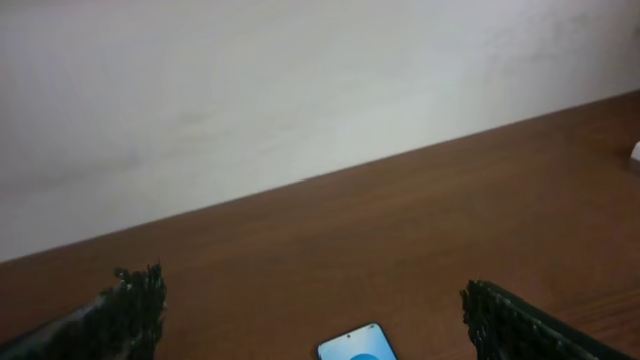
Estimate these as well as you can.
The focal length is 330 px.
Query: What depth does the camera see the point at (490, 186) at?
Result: Approx. 21.3 inches
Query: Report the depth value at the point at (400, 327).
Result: Approx. 14.4 inches
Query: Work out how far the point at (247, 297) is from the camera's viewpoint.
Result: Approx. 17.0 inches
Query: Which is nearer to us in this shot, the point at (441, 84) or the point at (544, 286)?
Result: The point at (544, 286)
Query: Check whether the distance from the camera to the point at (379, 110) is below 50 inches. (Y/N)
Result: Y
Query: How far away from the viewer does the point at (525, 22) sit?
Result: Approx. 23.4 inches
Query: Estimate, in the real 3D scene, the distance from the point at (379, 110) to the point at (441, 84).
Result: Approx. 5.1 inches
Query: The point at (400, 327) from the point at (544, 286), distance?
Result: Approx. 7.0 inches
